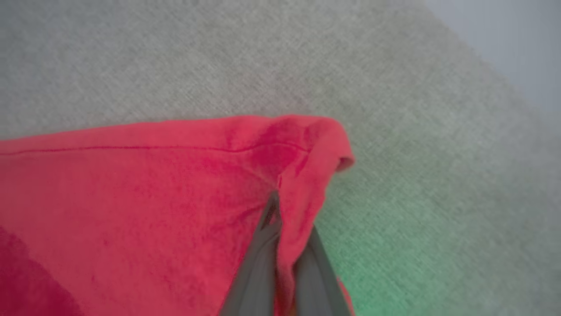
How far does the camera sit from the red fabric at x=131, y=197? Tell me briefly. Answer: It's about 0.108 metres away.
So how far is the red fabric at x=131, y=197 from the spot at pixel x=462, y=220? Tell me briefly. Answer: About 0.169 metres, straight-line.
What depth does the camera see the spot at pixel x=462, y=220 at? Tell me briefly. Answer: Looks like 0.111 metres.
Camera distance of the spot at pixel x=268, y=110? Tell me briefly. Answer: Roughly 0.116 metres from the viewpoint.
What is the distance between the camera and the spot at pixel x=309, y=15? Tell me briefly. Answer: Somewhere near 0.120 metres.
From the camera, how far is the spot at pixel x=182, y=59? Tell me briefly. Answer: 0.119 metres or so.
